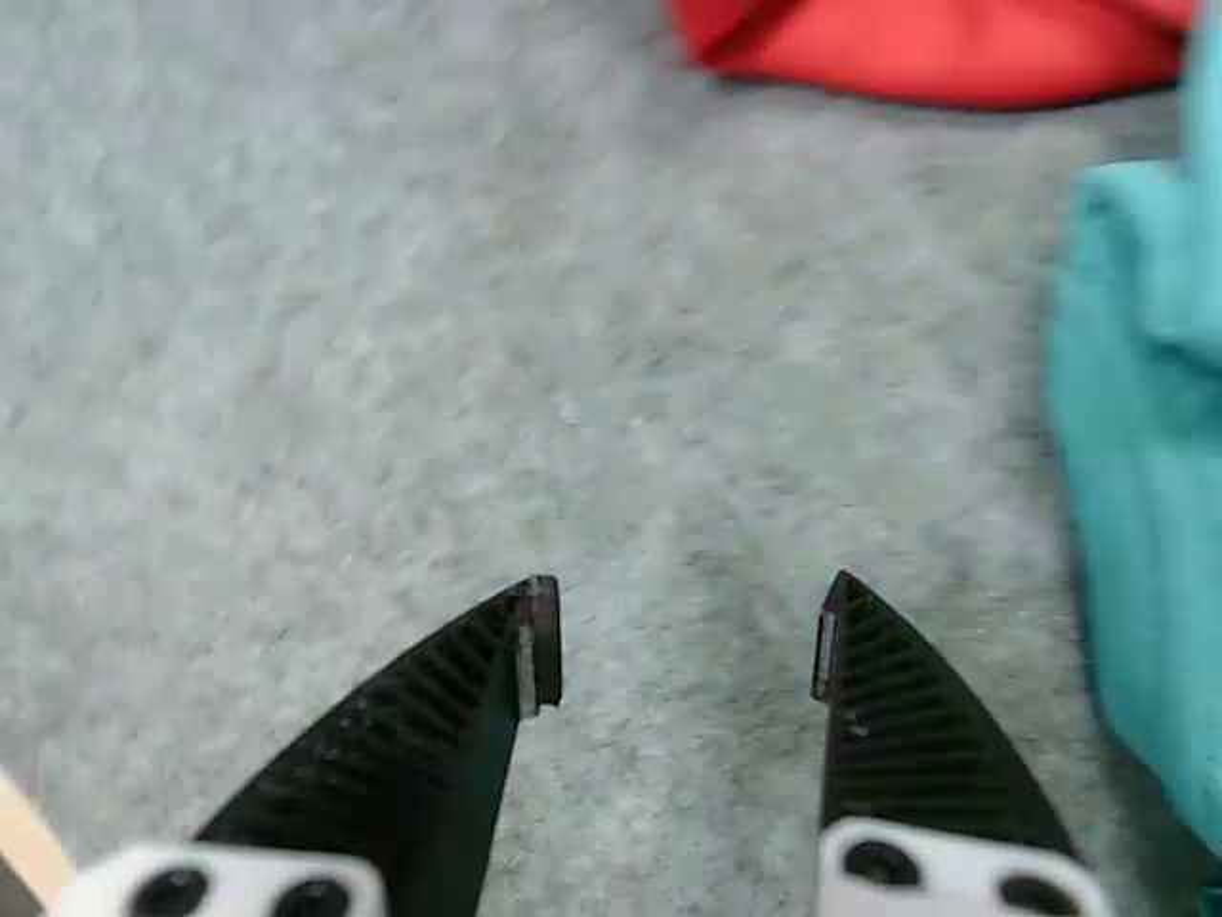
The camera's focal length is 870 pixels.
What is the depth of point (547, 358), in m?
0.17
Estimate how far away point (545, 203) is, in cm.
17.0
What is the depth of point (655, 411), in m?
0.17
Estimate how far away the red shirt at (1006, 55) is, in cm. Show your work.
Real size ≈ 8.7 cm
Edge pixels: (688, 55), (1182, 55)
Size in pixels = 1182 − 688 = 494 px
Distance = focal length × real size / size in pixels = 870 × 8.7 / 494 = 15.3 cm
